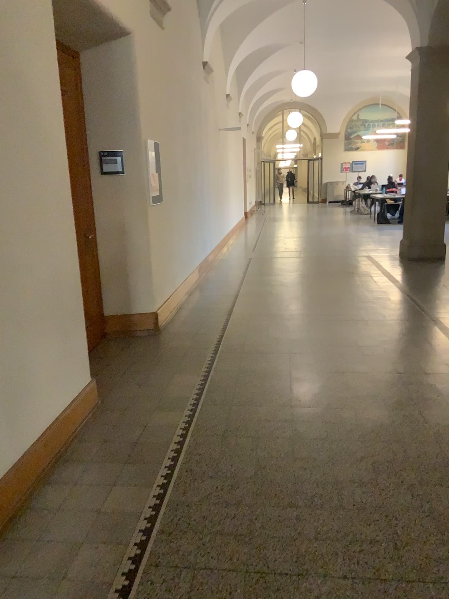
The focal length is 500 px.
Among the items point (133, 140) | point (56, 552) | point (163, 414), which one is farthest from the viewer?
point (133, 140)

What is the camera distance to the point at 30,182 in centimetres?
245

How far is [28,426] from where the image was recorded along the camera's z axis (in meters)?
2.41

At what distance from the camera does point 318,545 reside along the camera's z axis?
2035 mm

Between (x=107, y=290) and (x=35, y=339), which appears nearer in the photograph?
(x=35, y=339)

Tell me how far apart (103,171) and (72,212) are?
0.49 metres

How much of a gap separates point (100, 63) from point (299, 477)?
12.1ft

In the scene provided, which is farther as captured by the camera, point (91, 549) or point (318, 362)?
point (318, 362)

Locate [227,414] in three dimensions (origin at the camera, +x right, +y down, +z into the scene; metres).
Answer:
(0.02, 0.77, 3.16)

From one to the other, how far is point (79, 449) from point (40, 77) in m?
2.00

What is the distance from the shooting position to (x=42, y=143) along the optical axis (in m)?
2.58

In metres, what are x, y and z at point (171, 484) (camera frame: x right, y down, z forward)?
(-0.26, 0.94, 2.45)

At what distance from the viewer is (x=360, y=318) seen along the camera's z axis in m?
4.99

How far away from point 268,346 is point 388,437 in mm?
1671

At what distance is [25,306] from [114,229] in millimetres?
2327

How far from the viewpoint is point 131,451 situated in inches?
109

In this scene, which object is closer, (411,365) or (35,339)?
(35,339)

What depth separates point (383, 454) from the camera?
2.66 metres

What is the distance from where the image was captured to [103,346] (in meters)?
4.48

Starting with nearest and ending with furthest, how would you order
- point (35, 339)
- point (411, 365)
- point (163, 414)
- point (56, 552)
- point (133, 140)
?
point (56, 552), point (35, 339), point (163, 414), point (411, 365), point (133, 140)

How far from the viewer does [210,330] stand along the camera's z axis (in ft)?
16.1

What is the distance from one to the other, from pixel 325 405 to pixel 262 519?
120 cm

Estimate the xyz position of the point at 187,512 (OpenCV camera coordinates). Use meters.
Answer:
(-0.16, 0.99, 2.24)
